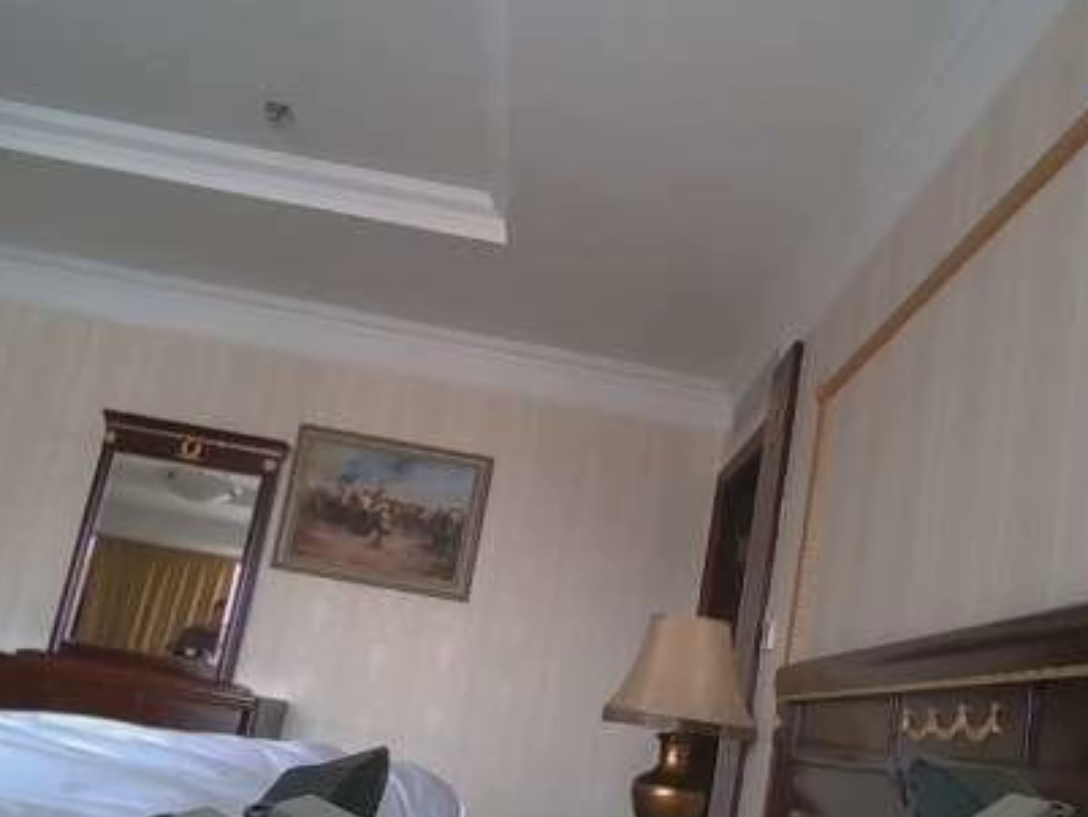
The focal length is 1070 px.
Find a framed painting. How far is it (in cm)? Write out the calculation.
Position in the image: (381, 511)
Edges: (288, 495), (477, 529)
Size in the image = sqrt((477 - 288)^2 + (529 - 495)^2) = 192 px
Physical size: about 75.3 cm
Distance = focal length * physical size / size in the image = 1070 * 75.3 / 192 = 419.6 cm
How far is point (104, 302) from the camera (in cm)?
424.1
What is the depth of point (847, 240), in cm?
283.2
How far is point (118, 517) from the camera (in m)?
4.062
